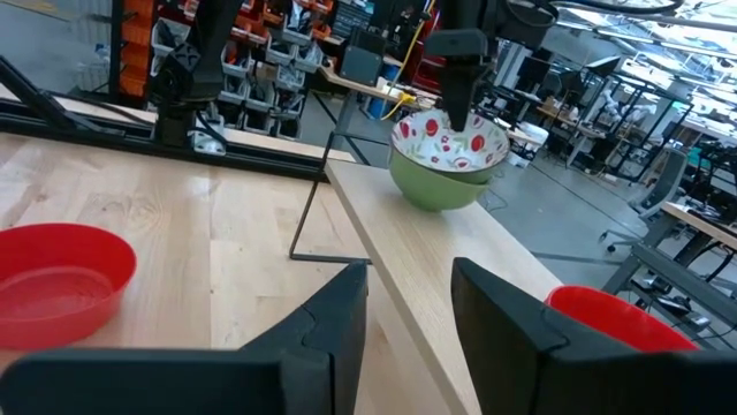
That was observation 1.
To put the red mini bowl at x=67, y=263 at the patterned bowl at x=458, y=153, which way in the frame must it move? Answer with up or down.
up
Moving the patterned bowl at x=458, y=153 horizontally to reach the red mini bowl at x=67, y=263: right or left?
left
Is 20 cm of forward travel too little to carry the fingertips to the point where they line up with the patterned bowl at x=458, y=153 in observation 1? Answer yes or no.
yes
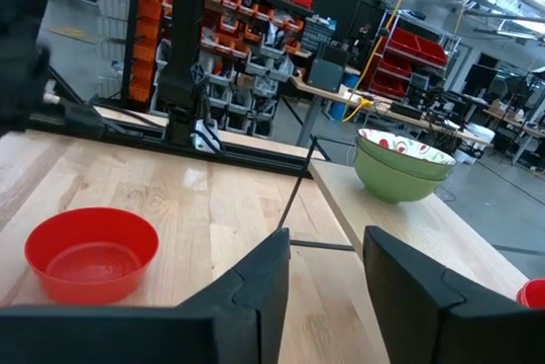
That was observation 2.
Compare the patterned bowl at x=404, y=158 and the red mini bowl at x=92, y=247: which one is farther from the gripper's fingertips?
the red mini bowl
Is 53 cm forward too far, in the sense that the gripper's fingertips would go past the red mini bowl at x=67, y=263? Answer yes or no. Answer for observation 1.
yes
